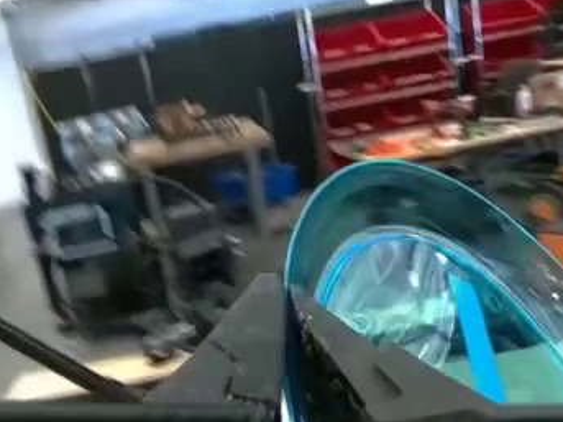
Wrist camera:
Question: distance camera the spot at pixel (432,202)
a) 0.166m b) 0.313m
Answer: a

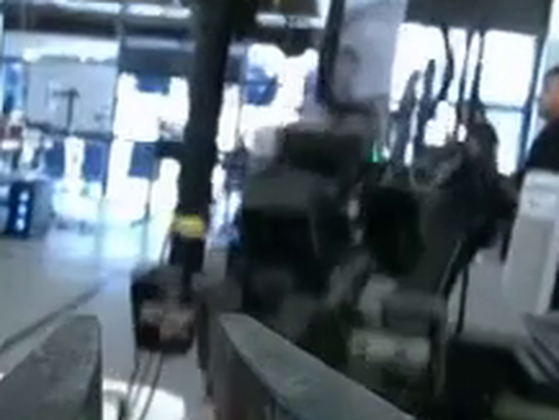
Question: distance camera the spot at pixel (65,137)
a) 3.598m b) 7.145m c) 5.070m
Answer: c

